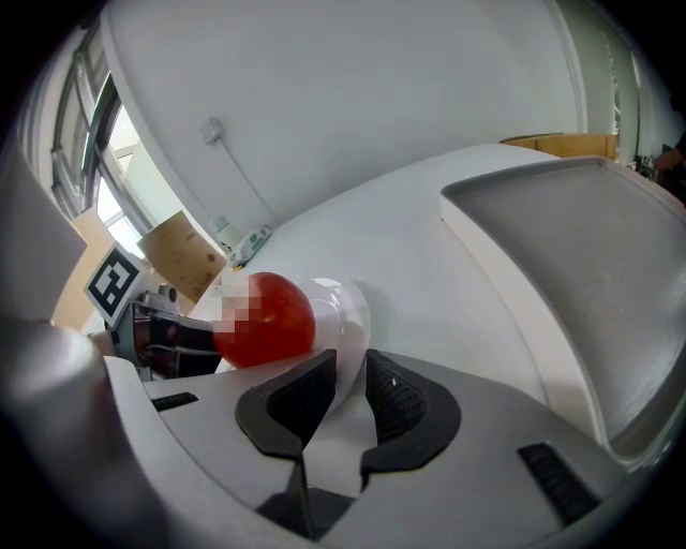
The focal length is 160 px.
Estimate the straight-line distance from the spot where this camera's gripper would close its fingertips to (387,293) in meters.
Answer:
0.07

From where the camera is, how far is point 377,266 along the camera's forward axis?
0.18 metres

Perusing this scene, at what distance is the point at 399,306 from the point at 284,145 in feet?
2.22

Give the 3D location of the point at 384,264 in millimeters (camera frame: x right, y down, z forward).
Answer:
(38, -10, 179)

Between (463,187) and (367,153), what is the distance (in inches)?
19.74

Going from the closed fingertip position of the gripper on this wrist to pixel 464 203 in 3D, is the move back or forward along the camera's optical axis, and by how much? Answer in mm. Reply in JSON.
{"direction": "forward", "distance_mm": 37}

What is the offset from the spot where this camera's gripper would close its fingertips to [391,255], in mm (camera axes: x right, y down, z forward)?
(55, -73, 76)

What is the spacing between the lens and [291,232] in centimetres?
45.6

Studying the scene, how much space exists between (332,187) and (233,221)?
0.52m

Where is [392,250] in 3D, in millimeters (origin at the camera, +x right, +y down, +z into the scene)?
(50, -27, 188)

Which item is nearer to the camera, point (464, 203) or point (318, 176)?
point (464, 203)

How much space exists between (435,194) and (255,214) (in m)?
0.73

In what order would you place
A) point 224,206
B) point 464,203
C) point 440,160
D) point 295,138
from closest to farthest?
point 464,203 < point 440,160 < point 295,138 < point 224,206

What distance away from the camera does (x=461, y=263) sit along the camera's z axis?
13.1 cm

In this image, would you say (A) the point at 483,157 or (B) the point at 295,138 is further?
(B) the point at 295,138

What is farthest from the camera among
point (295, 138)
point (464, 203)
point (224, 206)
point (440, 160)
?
point (224, 206)

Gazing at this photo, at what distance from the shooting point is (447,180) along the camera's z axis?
0.25 metres

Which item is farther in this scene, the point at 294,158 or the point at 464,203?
the point at 294,158

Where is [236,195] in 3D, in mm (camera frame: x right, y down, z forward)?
(-507, -347, 594)

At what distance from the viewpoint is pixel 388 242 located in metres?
0.20

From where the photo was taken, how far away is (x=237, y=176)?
0.54m

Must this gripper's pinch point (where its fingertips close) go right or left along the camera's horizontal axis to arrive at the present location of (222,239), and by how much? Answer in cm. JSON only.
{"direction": "left", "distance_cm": 48.4}

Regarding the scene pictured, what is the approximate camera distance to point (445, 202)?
149mm

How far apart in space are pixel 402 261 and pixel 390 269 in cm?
1.6

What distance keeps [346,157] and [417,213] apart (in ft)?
1.55

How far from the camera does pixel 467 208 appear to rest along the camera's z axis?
137mm

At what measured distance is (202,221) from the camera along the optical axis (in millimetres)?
639
